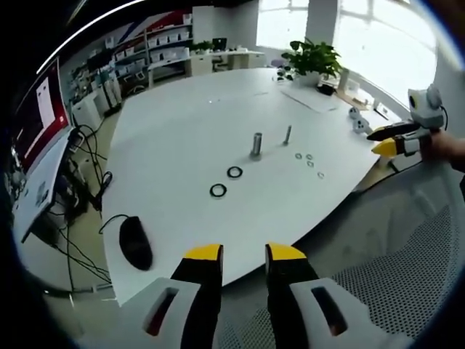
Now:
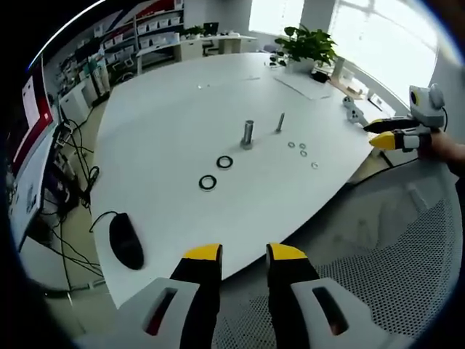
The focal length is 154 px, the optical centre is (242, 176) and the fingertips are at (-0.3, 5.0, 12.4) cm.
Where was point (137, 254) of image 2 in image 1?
[146, 255]
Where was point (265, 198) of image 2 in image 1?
[272, 206]
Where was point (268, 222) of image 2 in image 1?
[274, 229]
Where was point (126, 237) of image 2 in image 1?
[136, 239]
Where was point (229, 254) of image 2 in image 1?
[235, 258]
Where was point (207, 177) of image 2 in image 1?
[218, 186]
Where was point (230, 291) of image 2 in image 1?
[235, 296]
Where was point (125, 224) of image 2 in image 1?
[135, 226]
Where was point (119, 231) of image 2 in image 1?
[129, 233]
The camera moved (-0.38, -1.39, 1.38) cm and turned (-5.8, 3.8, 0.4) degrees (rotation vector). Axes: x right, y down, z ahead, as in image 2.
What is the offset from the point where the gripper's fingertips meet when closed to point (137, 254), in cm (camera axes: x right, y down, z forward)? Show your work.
In image 1: (146, 255)
Lens distortion: too large to triangulate
Depth by eye ~ 19.8 cm
Right of the camera ~ -18.2 cm
Down from the camera ~ 13.4 cm
Offset = (right, down, depth) - fingertips = (-18.2, 13.4, 19.8) - (-0.3, 5.0, 12.4) = (-17.9, 8.4, 7.4) cm
If I closed now, would that point be between the fingertips? no
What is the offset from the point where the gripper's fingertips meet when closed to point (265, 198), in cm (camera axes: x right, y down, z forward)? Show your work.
In image 1: (272, 206)
Lens distortion: small
With the camera's turn undone = (272, 206) rotated by (5.8, -3.8, -0.4) degrees = (261, 190)
Shift in y = 190 - 198 = -8 px, too small to triangulate
Depth by eye ~ 29.1 cm
Right of the camera ~ 4.5 cm
Down from the camera ~ 4.0 cm
Offset = (right, down, depth) - fingertips = (4.5, 4.0, 29.1) - (-0.3, 5.0, 12.4) = (4.8, -1.0, 16.7) cm
If I closed now, would that point be between the fingertips? no
